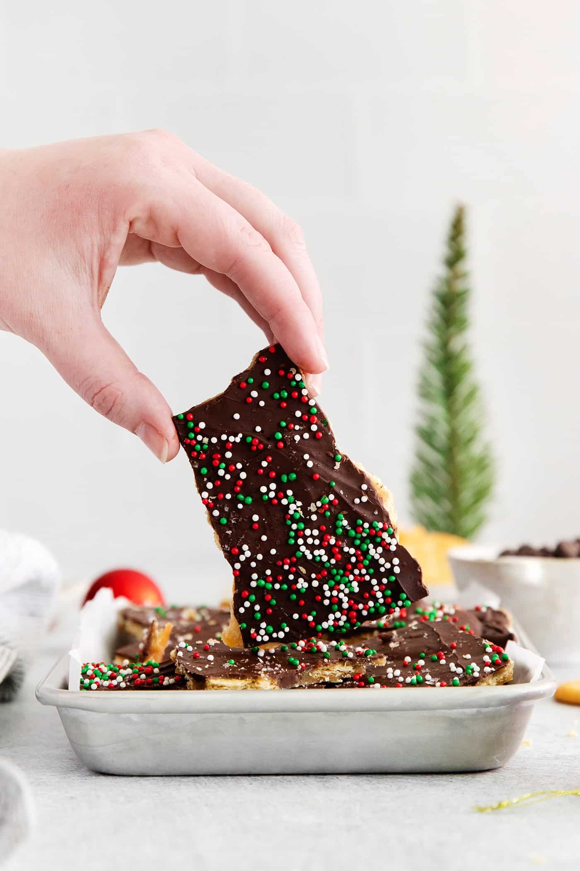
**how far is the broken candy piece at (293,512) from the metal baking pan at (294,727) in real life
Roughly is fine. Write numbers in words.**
nine centimetres

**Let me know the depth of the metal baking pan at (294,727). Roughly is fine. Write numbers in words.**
forty-four centimetres

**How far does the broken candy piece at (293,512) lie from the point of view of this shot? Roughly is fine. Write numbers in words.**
fifty centimetres

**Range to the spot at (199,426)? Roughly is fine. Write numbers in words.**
fifty centimetres

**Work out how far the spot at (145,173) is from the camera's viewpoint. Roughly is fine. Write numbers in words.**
forty-nine centimetres

